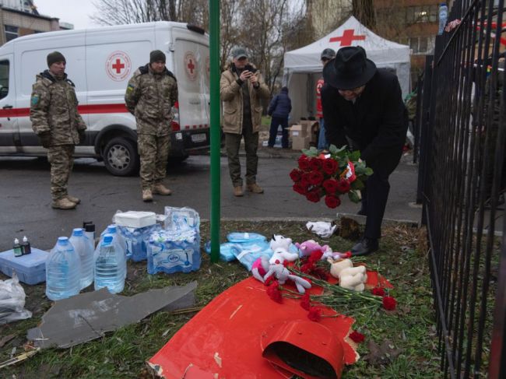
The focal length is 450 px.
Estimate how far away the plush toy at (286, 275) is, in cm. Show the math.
Edges: (267, 271), (311, 286)
Real size ≈ 32.3 cm
Apparent size = √((311 - 267)² + (286 - 271)²) = 46 px
Depth = focal length · real size / apparent size = 450 · 32.3 / 46 = 316.0 cm
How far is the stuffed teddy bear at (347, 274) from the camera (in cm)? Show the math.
Edges: (330, 274), (367, 274)
Real size ≈ 25.1 cm
Apparent size = 367 - 330 = 37 px
Depth = focal length · real size / apparent size = 450 · 25.1 / 37 = 305.3 cm
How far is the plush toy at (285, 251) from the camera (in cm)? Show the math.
Edges: (270, 249), (297, 249)
Real size ≈ 21.6 cm
Apparent size = 297 - 270 = 27 px
Depth = focal length · real size / apparent size = 450 · 21.6 / 27 = 360.0 cm
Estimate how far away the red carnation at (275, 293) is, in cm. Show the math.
Edges: (272, 281), (281, 303)
Real size ≈ 15.1 cm
Apparent size = √((281 - 272)² + (303 - 281)²) = 24 px
Depth = focal length · real size / apparent size = 450 · 15.1 / 24 = 283.1 cm
